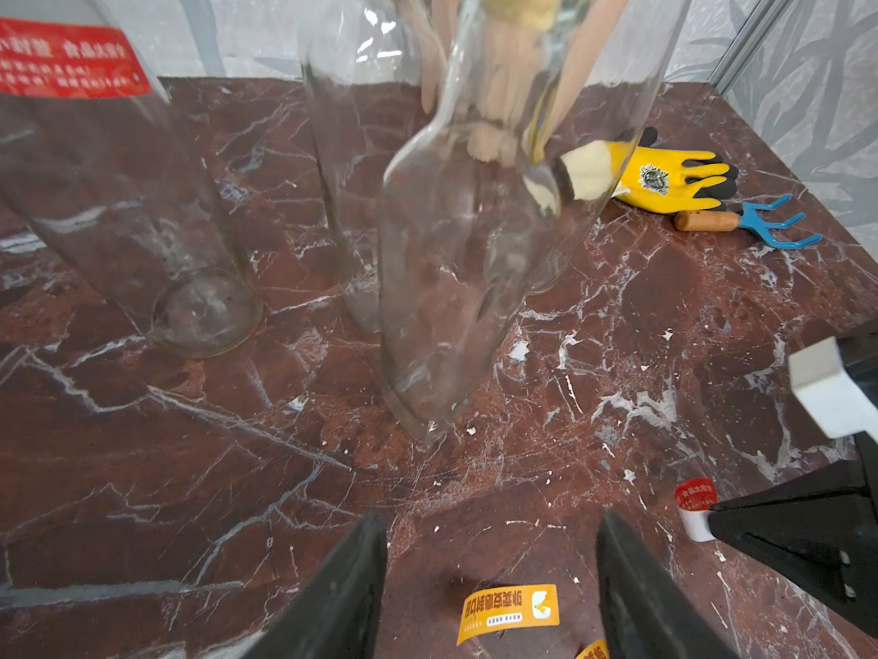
For alignment with the red label @ 40,58, would you move the gripper left or right?
left
What movement along the gripper's own three axes takes its tips to the orange label @ 510,610?
right: 0.5 inches / down: 6.5 inches / forward: 2.7 inches
Along the line the hand is pointing, how far ahead of the fingertips does the red label @ 40,58 lie?
3.2 inches
